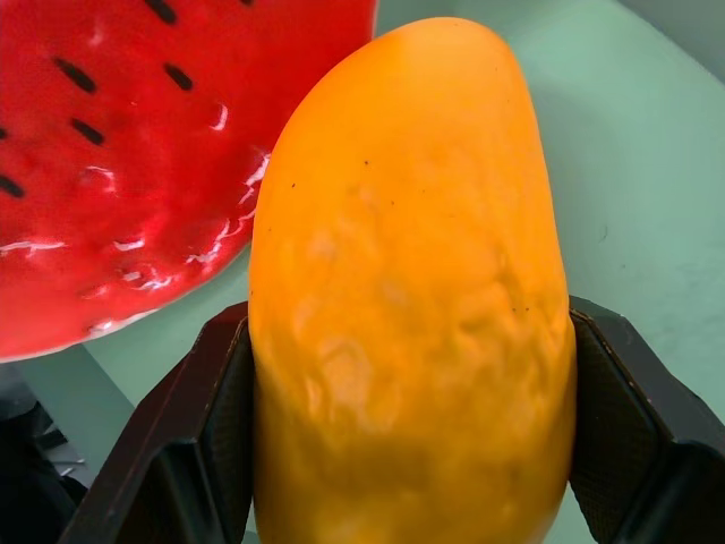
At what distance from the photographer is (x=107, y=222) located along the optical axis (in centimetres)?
9.4

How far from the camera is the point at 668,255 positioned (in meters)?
0.11

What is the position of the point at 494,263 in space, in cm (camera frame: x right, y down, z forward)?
(1.9, -0.1, 6.2)

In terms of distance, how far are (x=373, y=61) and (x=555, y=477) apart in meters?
0.07

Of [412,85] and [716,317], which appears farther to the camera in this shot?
[716,317]

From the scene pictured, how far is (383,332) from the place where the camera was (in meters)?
0.06

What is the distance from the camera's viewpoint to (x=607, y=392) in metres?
0.07

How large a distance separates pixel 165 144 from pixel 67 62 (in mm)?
21

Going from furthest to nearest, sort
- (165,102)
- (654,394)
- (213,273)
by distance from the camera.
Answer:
1. (213,273)
2. (165,102)
3. (654,394)

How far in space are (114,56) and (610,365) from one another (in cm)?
9.4

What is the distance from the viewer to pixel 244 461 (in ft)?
0.23

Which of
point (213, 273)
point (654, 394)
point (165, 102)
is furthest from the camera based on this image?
point (213, 273)

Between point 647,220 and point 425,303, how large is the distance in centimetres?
8.1

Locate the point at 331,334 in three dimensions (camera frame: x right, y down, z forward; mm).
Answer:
(-3, 9, 62)

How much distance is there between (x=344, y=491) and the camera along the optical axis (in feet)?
0.20

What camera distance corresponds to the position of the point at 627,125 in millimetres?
113

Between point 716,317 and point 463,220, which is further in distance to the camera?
point 716,317

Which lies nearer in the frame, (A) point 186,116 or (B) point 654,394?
(B) point 654,394

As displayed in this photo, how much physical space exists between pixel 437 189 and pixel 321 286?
0.069 ft

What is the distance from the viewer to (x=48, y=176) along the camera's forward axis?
83 millimetres

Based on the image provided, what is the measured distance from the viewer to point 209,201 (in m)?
0.10

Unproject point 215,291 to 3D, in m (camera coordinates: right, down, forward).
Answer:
(-0.039, 0.006, 0.125)

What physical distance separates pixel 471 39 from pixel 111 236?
82mm
